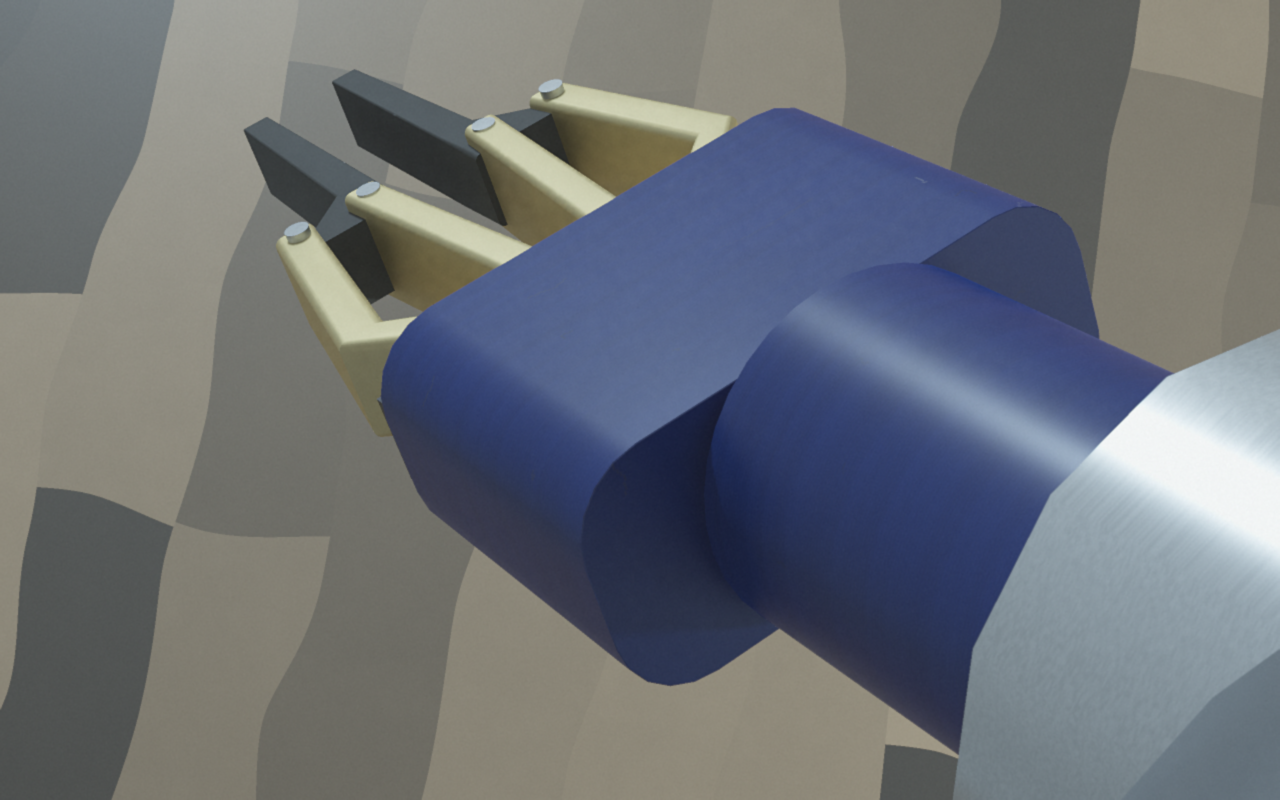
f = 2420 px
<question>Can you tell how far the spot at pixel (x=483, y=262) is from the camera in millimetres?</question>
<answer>Roughly 397 mm.</answer>
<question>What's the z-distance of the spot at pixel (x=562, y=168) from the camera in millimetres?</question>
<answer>I'd estimate 415 mm.</answer>
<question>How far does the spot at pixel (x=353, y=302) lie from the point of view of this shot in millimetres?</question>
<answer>Approximately 400 mm.</answer>
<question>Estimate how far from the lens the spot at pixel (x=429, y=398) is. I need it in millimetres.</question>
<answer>Approximately 356 mm.</answer>
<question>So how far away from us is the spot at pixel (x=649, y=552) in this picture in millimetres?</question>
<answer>About 328 mm.</answer>
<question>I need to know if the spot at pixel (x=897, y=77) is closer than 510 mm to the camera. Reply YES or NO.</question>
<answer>NO</answer>
